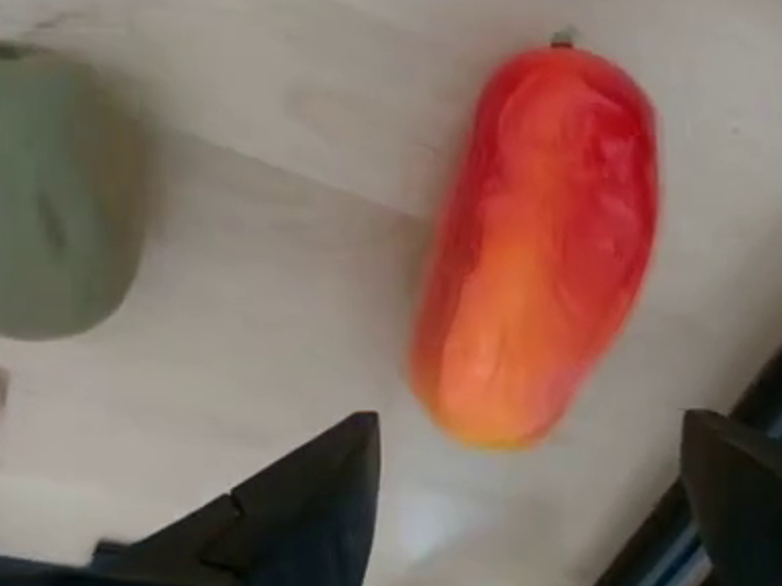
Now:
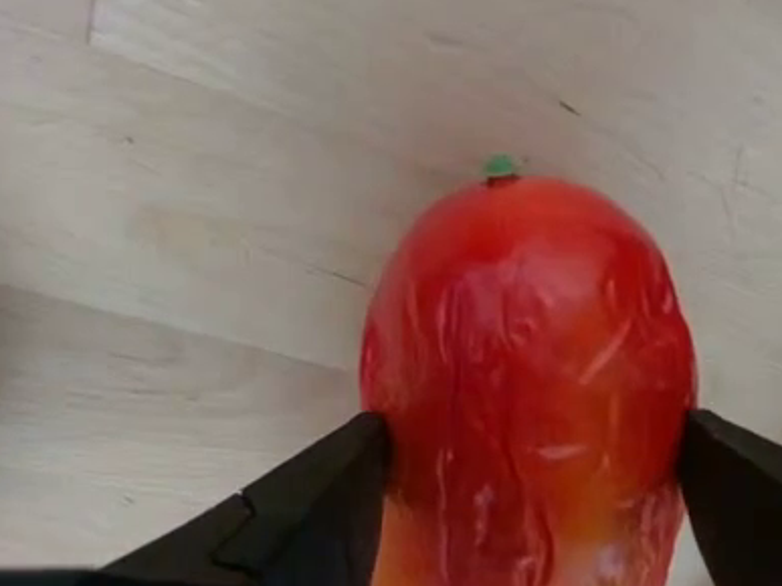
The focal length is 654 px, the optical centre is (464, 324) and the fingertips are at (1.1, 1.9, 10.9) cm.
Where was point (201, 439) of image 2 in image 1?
[314, 264]
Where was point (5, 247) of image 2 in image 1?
[198, 107]
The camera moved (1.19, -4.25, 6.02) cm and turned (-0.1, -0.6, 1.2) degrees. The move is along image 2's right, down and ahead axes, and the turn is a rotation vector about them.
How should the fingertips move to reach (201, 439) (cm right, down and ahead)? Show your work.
In image 1: (314, 264)
Lens distortion: small
Corrected for the turn = (314, 264) rotated by (0.1, 0.6, -1.2) degrees = (320, 266)
Parallax in y = 266 - 439 = -173 px
Pixels from centre = 266 - 324 = -58 px
Depth = (focal length × move down - pixels from centre × move ahead) / parallax = (654 × (-4.25) - (-58) × 6.02) / (-173) = (-2779.5 - (-349.16)) / (-173) = -2430.34 / (-173) = 14.0 cm
Right of the camera = (x - centre x) × depth / focal length = (201 - 464) × 14.0 / 654 = -5.6 cm
Down from the camera = (y - centre y) × depth / focal length = (439 - 324) × 14.0 / 654 = 2.5 cm
Offset = (right, down, depth) - fingertips = (-5.6, 2.5, 14.0) - (1.1, 1.9, 10.9) = (-6.7, 0.6, 3.1) cm
Between the fingers? no
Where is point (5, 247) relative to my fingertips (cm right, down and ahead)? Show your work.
In image 1: (198, 107)
Lens distortion: small
Corrected for the turn = (198, 107) rotated by (0.1, 0.6, -1.2) degrees = (201, 112)
Parallax in x = 201 - 5 = 196 px
Pixels from centre = 201 - 464 = -263 px
Depth = (focal length × move right - pixels from centre × move ahead) / parallax = (654 × 1.19 - (-263) × 6.02) / 196 = (778.26 - (-1583.26)) / 196 = 2361.52 / 196 = 12.0 cm
Right of the camera = (x - centre x) × depth / focal length = (5 - 464) × 12.0 / 654 = -8.4 cm
Down from the camera = (y - centre y) × depth / focal length = (247 - 324) × 12.0 / 654 = -1.4 cm
Offset = (right, down, depth) - fingertips = (-8.4, -1.4, 12.0) - (1.1, 1.9, 10.9) = (-9.5, -3.3, 1.1) cm
Between the fingers? no
